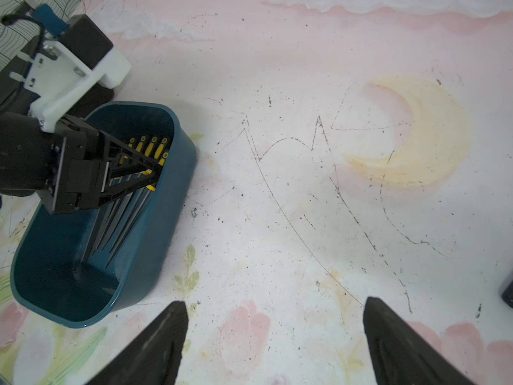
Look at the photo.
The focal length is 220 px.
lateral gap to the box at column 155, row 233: 14 centimeters to the left
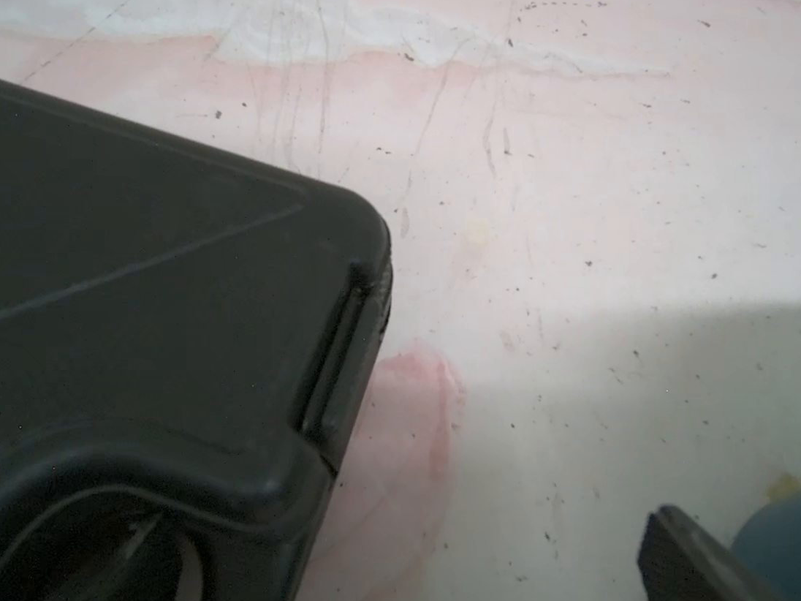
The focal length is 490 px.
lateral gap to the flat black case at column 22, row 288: 7 centimeters to the left
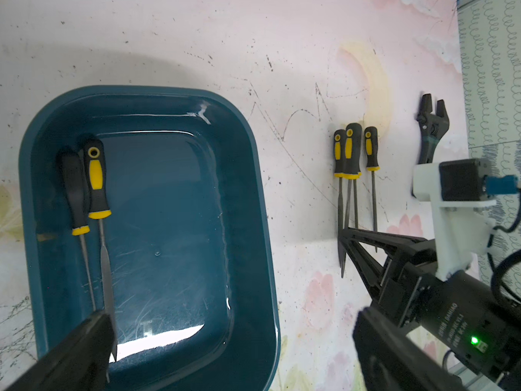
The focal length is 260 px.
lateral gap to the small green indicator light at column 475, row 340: 18 centimeters to the right
